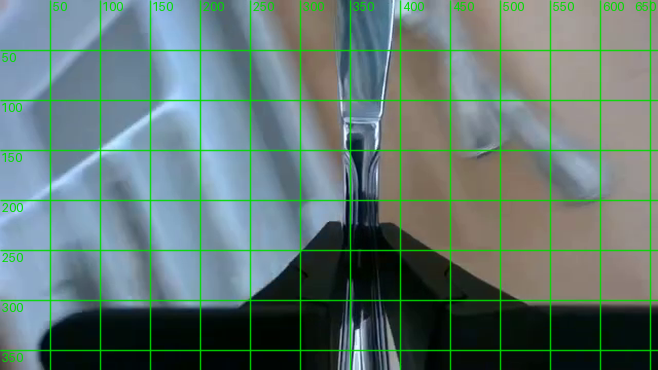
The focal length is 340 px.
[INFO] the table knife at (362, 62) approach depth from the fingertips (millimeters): 7
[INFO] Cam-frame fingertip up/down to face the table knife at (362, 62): up
